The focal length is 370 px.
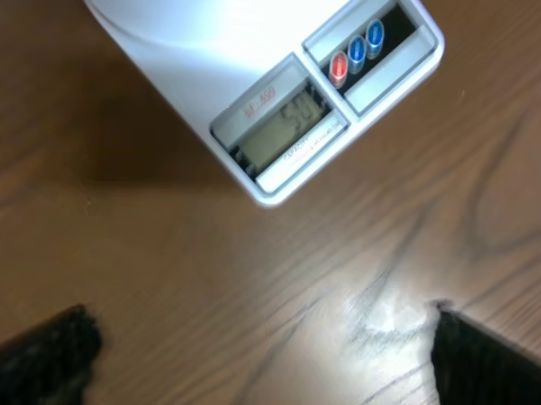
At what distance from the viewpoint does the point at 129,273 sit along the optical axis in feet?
0.773

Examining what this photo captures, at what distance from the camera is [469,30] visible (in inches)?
9.48

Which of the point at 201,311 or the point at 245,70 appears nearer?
the point at 245,70

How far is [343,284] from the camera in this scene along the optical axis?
0.794ft

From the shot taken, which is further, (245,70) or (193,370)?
(193,370)

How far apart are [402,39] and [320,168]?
0.092 m

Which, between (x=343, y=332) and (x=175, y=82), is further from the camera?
(x=343, y=332)

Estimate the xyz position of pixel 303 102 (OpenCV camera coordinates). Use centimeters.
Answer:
(2.0, -6.0, 21.9)

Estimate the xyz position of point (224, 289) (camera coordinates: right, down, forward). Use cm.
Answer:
(-3.0, 5.7, 23.9)

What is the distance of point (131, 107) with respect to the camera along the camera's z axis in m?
0.233

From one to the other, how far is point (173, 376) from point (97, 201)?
0.124 metres

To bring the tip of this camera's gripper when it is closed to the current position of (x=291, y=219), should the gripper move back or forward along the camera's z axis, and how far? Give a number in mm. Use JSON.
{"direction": "forward", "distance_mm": 144}

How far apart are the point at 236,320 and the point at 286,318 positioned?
0.033 metres

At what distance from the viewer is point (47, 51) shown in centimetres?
23.0

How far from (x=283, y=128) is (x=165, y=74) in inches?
2.95

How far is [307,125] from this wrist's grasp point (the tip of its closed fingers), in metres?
0.151

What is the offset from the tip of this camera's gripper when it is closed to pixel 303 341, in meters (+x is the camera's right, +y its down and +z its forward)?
(0.024, 0.058, 0.147)

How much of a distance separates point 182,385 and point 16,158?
7.16 inches

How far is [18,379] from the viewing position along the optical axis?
0.216 ft

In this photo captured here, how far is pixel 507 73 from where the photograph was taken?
243 millimetres

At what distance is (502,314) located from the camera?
0.248m

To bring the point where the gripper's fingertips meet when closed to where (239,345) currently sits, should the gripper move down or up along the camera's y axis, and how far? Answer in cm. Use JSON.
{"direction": "down", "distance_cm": 6.1}

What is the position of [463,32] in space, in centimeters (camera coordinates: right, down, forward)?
(12.8, -11.3, 24.1)

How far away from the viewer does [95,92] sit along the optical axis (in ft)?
0.760

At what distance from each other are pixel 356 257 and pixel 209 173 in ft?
0.364
